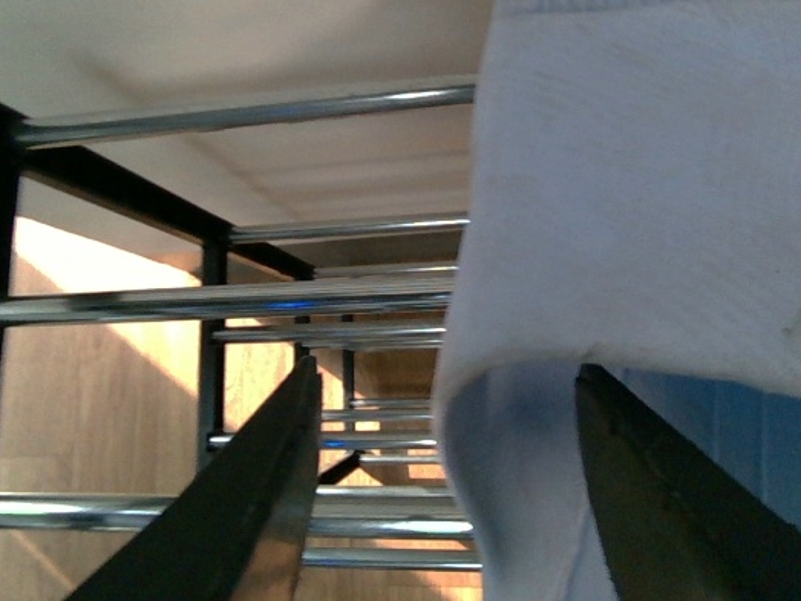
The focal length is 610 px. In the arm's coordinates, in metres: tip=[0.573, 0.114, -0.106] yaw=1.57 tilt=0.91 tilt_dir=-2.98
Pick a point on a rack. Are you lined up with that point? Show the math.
Rack: at (6, 147)
Where the gripper would land, going straight down: (445, 377)
Gap right in the picture ~ -0.148 m
Gap up in the picture ~ 0.082 m
Picture right, in the arm's axes = (cos(yaw), sin(yaw)) = (cos(1.57), sin(1.57)) = (0.001, 1.000)
Picture up, in the arm's axes = (-sin(yaw), cos(yaw)) = (-1.000, 0.001)
Move = gap right * picture right + gap up * picture up = -0.148 * (0.001, 1.000) + 0.082 * (-1.000, 0.001) = (-0.082, -0.148) m
Goal = tip + move = (0.573, 0.114) + (-0.082, -0.148) = (0.491, -0.034) m
Length of the move = sqrt((-0.082)**2 + (-0.148)**2) = 0.169 m
Lined up (within 0.02 m)? 0.169 >= 0.02, so no
